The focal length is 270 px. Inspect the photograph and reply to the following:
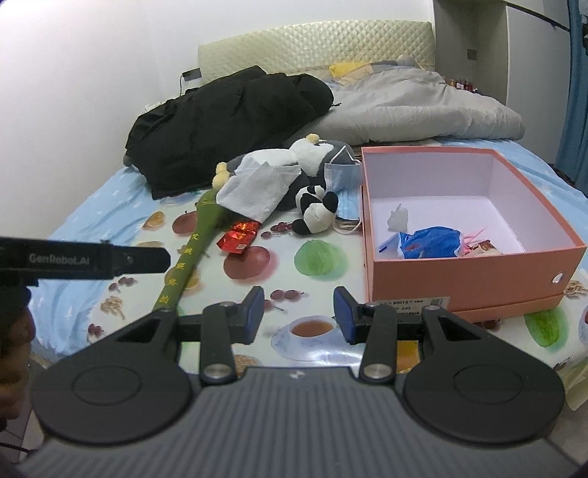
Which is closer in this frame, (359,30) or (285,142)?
(285,142)

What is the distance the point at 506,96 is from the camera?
1322 millimetres

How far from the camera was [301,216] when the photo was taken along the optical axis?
0.559 metres

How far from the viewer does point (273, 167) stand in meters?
0.534

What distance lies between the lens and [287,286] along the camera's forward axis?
408 millimetres

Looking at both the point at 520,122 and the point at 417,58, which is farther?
the point at 417,58

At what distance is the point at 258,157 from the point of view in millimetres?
573

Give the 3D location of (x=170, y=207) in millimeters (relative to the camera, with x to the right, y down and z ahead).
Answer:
(-339, -49, 667)

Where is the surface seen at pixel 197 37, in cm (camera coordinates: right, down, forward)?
(-81.0, -151.3, 168.8)

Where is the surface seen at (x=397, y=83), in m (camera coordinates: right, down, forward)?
(0.493, -0.717, 1.170)

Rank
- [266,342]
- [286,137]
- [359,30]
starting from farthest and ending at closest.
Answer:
[359,30], [286,137], [266,342]

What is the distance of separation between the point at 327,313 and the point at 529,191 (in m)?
0.399

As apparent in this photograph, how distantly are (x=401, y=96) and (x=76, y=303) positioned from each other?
1.164 m

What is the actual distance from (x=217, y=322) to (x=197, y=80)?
2.341 m

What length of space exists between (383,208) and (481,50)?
79.98 inches

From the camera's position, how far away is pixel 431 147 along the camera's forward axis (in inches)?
19.53

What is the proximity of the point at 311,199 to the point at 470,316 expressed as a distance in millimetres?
343

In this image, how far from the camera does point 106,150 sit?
139.7cm

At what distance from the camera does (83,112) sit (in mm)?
1142

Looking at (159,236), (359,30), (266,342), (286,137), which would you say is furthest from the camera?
(359,30)

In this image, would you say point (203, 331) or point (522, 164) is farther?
point (522, 164)

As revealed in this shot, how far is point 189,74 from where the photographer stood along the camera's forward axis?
73.98 inches

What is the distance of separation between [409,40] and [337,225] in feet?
6.060
